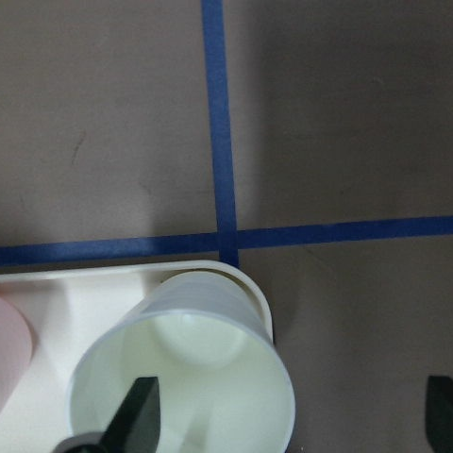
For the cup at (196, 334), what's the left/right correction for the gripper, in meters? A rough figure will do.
0.05 m to the left

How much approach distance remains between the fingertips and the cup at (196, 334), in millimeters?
71 mm

